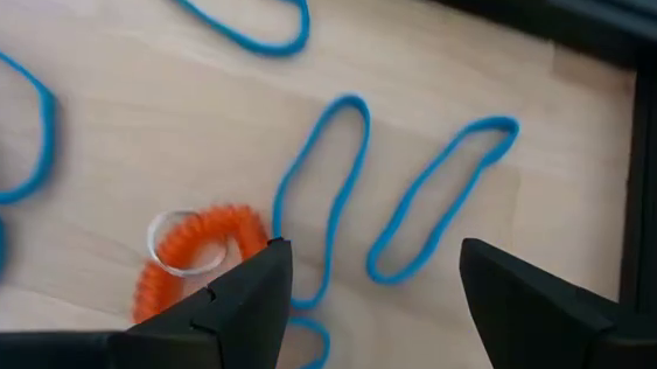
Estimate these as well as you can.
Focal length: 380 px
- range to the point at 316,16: 15 cm
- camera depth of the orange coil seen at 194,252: 12 cm
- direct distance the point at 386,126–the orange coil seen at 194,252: 8 cm
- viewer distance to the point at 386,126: 14 cm
